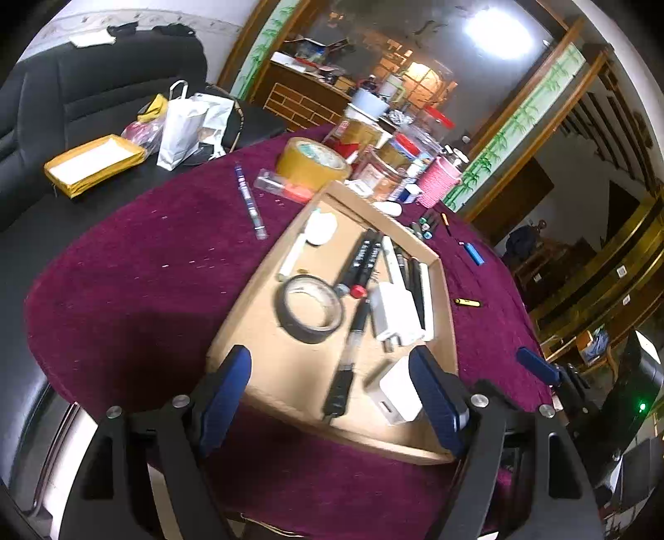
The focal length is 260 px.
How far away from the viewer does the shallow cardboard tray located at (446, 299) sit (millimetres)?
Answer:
307
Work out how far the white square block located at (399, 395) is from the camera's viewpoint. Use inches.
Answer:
7.4
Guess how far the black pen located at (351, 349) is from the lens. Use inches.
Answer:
8.6
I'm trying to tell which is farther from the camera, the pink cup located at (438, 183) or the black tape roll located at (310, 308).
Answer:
pink cup
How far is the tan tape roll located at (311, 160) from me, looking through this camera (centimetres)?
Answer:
32.2
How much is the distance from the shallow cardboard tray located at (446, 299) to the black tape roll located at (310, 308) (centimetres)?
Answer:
18.7
